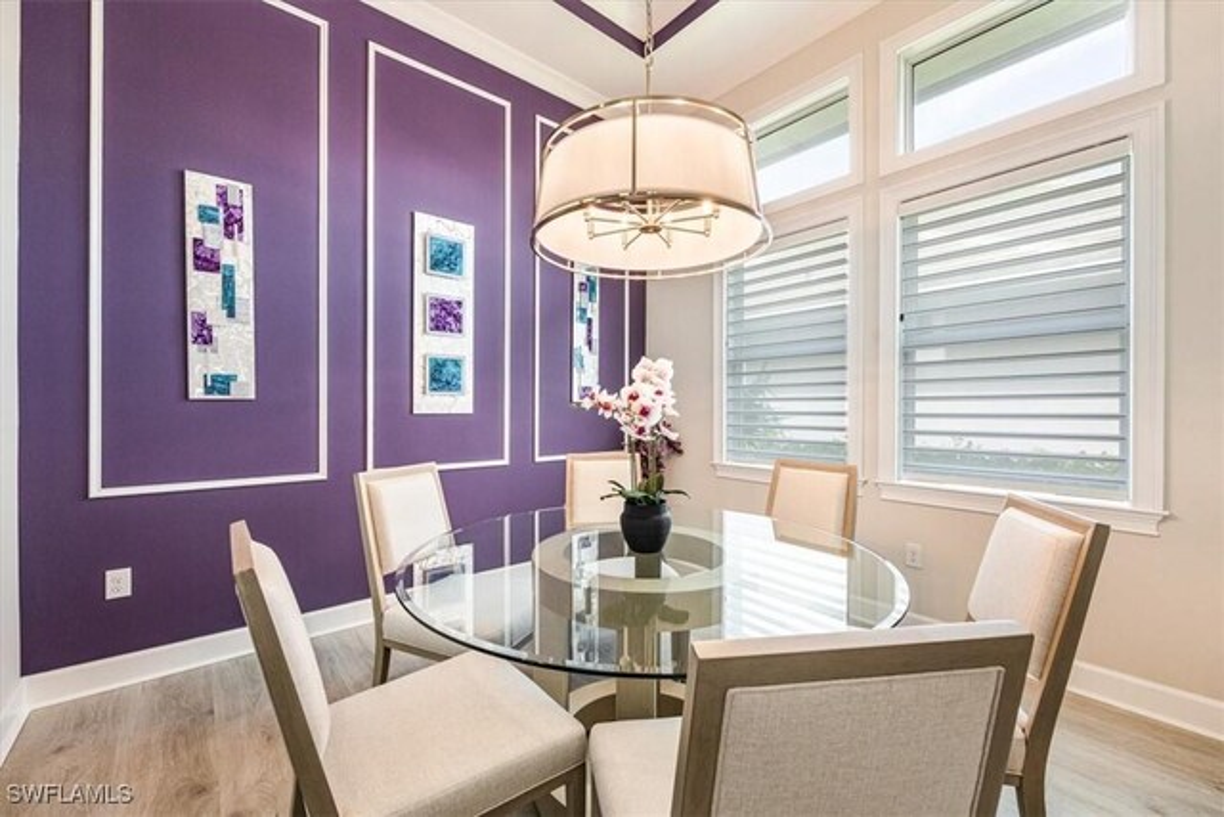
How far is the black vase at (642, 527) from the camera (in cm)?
175.2
